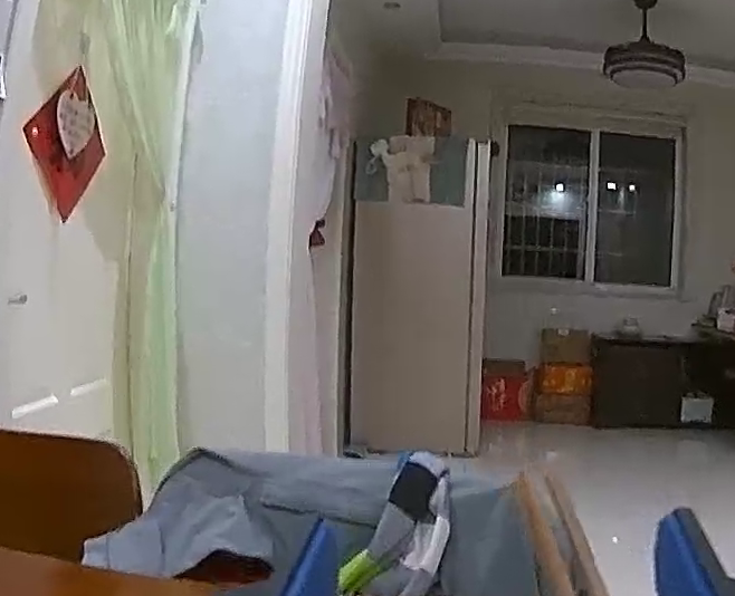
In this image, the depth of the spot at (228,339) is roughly 2262 mm.
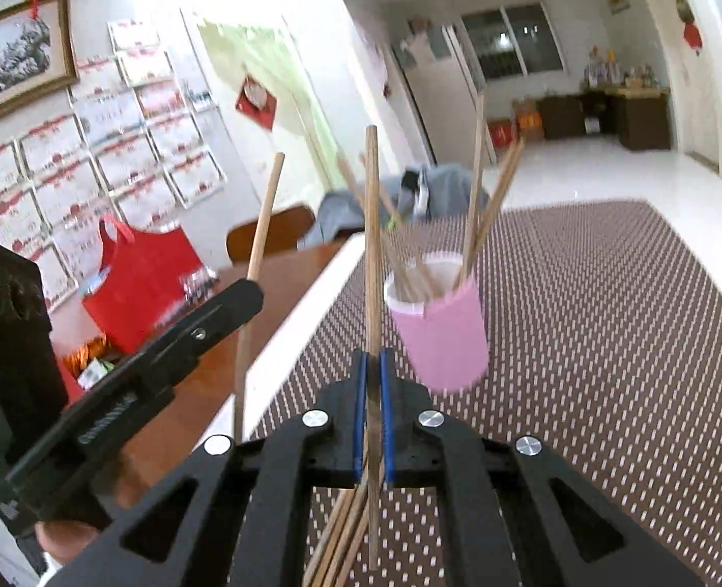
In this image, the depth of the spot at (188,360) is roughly 89 mm.
